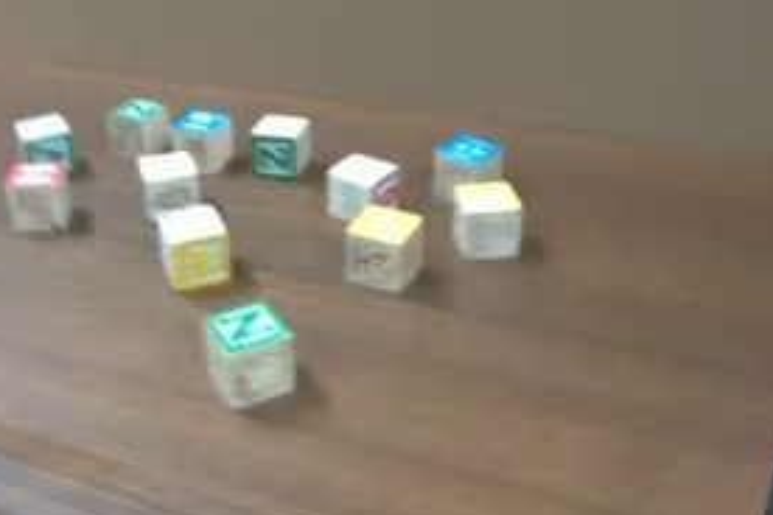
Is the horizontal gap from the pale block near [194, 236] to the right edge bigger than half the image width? yes
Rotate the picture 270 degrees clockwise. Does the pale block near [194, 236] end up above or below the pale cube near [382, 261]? below
